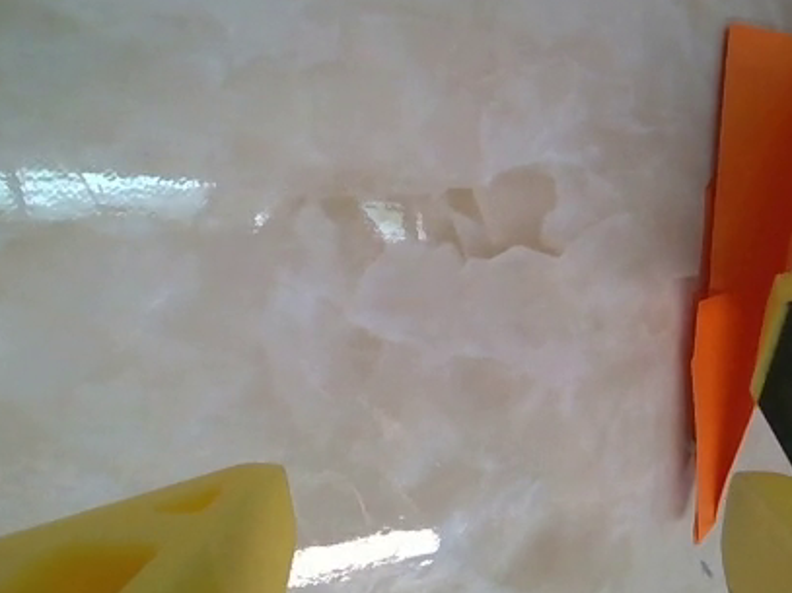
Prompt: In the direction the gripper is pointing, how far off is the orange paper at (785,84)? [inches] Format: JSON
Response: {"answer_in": 8.9}

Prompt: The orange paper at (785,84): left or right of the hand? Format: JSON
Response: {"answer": "right"}

